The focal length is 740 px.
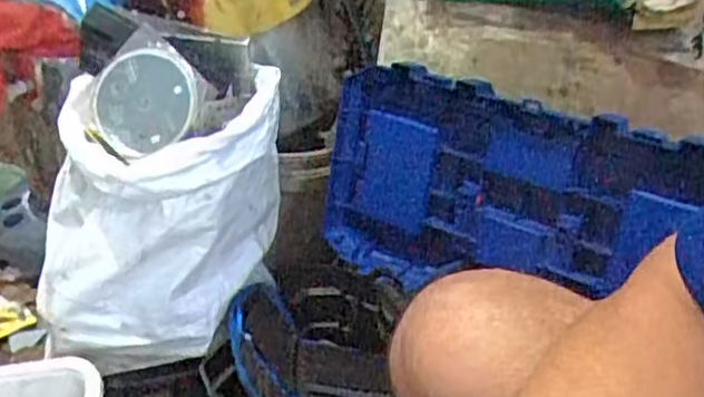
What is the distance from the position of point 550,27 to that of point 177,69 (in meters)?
0.406

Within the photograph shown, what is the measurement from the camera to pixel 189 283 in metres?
0.779

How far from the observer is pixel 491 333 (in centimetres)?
43.8

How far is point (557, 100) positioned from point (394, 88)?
0.606 feet

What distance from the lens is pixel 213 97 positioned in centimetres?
78.0

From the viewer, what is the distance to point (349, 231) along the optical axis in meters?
0.935

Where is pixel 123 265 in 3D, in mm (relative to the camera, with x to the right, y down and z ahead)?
(-236, 70, 760)

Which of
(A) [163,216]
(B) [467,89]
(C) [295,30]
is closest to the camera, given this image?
(A) [163,216]

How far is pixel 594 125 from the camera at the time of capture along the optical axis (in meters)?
0.771

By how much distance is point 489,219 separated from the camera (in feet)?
2.806

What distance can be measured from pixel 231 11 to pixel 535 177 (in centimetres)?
40.7

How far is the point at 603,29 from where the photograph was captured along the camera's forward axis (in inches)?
30.67

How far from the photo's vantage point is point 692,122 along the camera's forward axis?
74.6 cm

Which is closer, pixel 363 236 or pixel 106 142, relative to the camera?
pixel 106 142

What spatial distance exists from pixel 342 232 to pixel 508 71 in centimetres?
28.6

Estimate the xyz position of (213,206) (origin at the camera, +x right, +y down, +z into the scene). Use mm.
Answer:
(-144, 9, 767)

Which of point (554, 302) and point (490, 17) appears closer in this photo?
point (554, 302)

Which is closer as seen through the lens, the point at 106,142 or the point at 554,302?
the point at 554,302

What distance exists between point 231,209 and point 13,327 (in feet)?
1.708

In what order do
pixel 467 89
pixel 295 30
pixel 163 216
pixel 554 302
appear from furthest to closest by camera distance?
pixel 295 30 → pixel 467 89 → pixel 163 216 → pixel 554 302

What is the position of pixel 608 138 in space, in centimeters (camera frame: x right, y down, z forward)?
(26.4, -6.1, 75.8)

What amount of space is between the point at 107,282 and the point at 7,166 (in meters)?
0.825

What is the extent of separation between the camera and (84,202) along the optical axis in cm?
78.2
